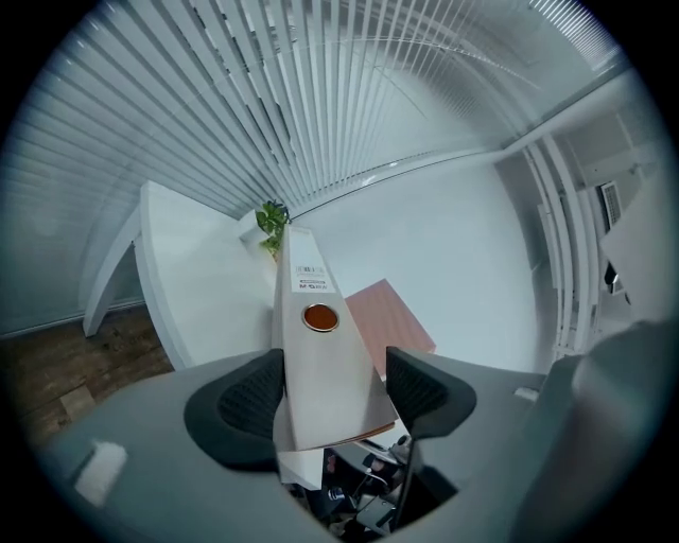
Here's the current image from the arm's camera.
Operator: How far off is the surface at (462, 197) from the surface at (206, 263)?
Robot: Best guess: 142.8 cm.
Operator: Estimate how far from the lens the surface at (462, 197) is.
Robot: The surface at (462, 197) sits about 94.4 cm away.
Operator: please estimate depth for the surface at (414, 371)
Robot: The surface at (414, 371) sits about 6.3 cm away.
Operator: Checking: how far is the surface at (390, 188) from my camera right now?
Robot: Depth: 89.4 cm.
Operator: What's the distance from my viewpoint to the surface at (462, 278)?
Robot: 96.9 cm from the camera.
